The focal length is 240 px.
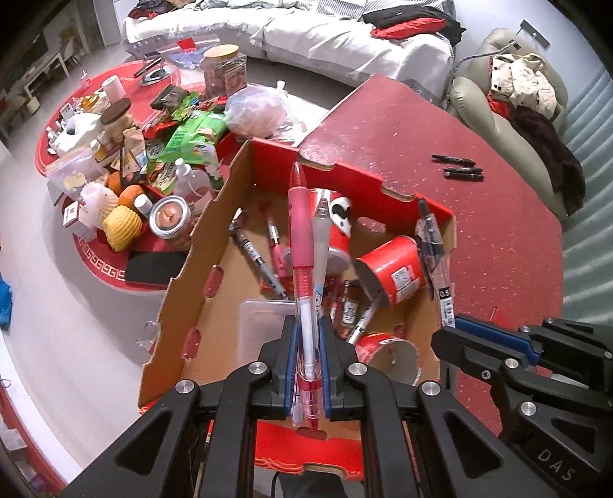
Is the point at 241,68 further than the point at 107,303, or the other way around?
the point at 107,303

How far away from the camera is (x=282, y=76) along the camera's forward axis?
1117 millimetres

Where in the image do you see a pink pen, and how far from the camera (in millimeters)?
(298, 226), 110 millimeters

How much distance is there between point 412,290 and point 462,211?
0.756 ft

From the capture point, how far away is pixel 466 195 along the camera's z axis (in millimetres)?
359

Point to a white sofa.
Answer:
[345,34]

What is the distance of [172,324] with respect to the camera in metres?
0.181

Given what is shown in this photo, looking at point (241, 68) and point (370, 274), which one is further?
point (241, 68)

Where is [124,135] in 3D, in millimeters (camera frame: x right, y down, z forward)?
(-438, -300, 373)

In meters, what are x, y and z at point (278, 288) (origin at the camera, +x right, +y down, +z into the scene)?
(-0.031, 0.027, 0.243)

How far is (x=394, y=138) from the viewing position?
37.1 centimetres

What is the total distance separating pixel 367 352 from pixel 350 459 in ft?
0.374

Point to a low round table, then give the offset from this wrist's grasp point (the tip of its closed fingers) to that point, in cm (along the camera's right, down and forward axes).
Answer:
(141,101), offset (-52.6, -54.2, 34.3)

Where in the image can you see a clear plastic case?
(260, 333)

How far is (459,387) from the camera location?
255 millimetres

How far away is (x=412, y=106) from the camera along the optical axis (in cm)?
42.1

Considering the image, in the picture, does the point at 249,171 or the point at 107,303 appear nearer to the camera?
the point at 249,171

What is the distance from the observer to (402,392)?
69mm

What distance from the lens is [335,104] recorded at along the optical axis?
42.90 inches

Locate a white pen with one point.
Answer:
[320, 245]

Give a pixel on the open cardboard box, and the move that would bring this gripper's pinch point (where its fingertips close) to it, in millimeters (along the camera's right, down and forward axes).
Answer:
[187,270], offset (-106, -27, 58)

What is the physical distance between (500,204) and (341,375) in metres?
0.524

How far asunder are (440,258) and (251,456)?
0.132m
